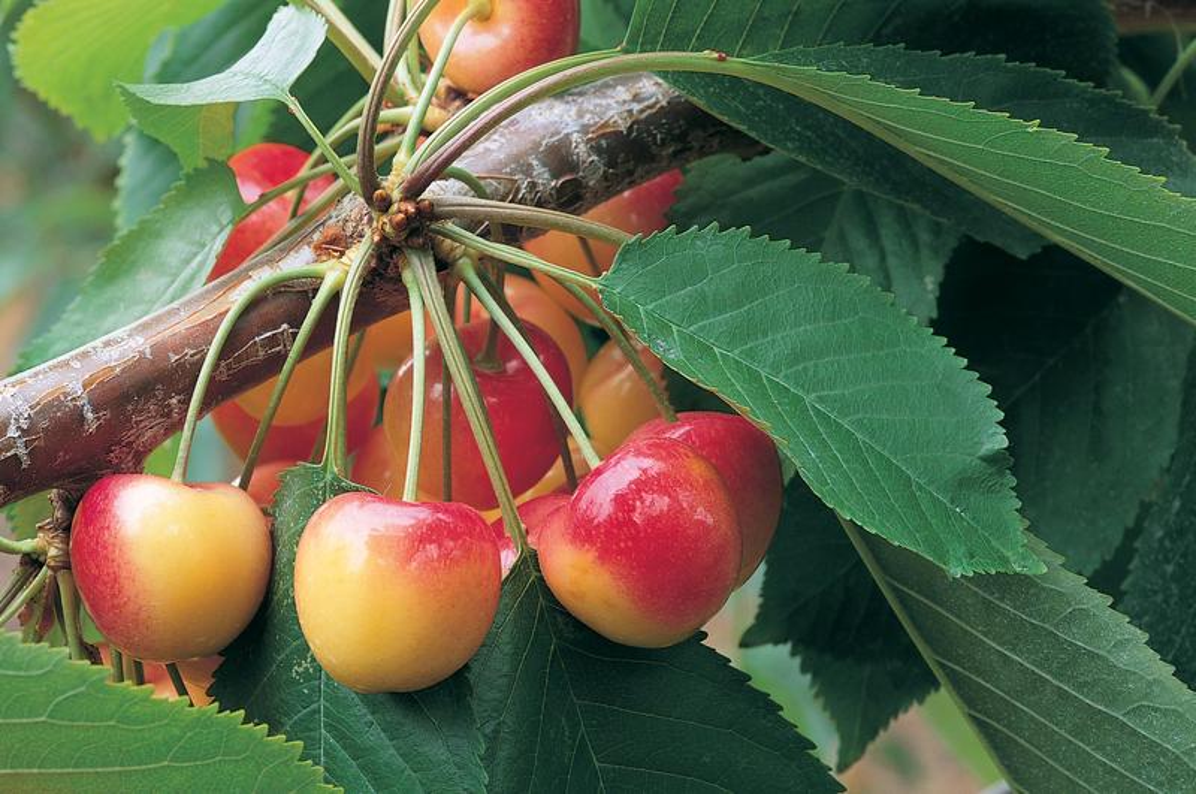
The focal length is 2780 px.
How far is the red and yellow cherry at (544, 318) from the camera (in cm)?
44.2
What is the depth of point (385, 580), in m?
0.34
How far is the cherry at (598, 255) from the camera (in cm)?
43.4
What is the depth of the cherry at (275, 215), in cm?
42.0
